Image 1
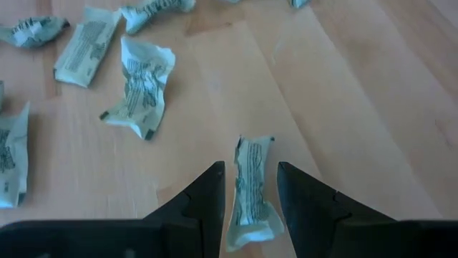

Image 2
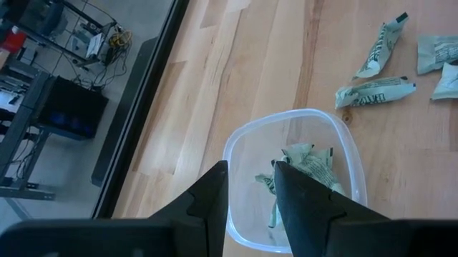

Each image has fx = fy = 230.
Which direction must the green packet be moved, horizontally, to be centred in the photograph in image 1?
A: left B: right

B

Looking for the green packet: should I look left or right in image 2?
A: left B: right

B

